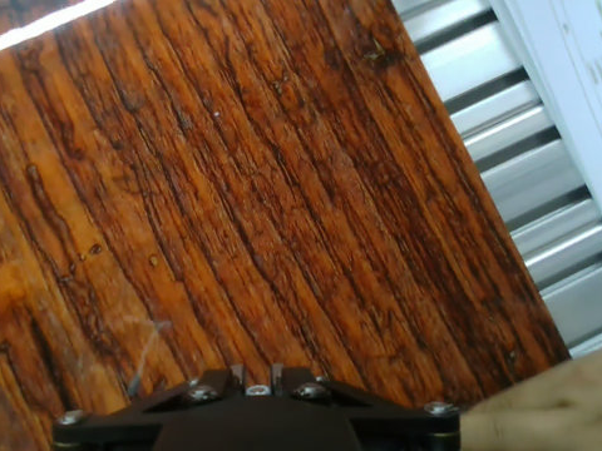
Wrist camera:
[request] What's the z-distance of the point at (x=34, y=313) from the camera? Tell me briefly.
[reply] Maybe 30.6 cm.
[request] What's the z-distance of the point at (x=311, y=147) from the camera? Tell me briefly.
[reply] Maybe 32.9 cm.
[request] What's the z-distance of the point at (x=396, y=108) from the camera? Tell me briefly.
[reply] Maybe 33.5 cm.
